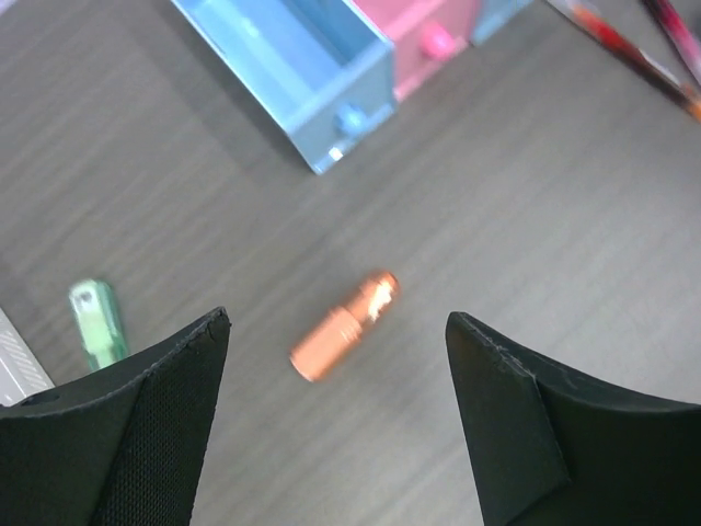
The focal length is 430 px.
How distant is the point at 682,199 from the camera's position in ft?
0.913

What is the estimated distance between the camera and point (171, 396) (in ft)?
0.319

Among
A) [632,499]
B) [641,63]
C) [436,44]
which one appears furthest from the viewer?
[641,63]

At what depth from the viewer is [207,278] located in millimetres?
297

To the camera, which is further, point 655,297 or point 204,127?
point 204,127

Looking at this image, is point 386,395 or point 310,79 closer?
point 386,395

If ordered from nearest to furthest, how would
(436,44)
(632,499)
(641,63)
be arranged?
(632,499)
(436,44)
(641,63)

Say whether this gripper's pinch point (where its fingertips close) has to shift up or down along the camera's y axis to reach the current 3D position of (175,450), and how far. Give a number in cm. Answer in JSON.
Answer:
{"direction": "down", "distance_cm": 2.5}

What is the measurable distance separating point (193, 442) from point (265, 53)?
285 mm

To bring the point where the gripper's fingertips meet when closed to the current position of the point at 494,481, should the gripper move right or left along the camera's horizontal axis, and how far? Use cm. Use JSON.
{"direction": "right", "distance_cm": 3.8}

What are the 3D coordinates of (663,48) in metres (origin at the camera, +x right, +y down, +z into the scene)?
(0.214, -0.149, 0.293)

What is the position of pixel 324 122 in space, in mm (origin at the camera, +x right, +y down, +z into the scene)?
(-15, -82, 245)

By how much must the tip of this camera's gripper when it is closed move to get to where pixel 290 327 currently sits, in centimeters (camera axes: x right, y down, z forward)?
(-3.7, 2.3, 13.9)

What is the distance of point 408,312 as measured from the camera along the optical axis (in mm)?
283

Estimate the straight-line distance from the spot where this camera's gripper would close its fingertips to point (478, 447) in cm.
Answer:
5.9

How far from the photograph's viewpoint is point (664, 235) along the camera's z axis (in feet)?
0.907

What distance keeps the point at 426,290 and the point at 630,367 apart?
5.33 inches

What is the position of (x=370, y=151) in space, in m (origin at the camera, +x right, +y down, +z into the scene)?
(0.013, -0.079, 0.300)

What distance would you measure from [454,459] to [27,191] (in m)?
0.357

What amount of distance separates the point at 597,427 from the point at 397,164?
25.2 centimetres

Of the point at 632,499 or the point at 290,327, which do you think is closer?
the point at 632,499

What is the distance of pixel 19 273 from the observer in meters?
0.309

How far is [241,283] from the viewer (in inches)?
11.60

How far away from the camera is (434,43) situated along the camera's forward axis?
26.0 cm

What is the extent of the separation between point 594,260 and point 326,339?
0.592 feet

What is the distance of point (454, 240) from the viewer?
11.29 inches

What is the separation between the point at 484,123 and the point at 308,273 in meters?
0.159
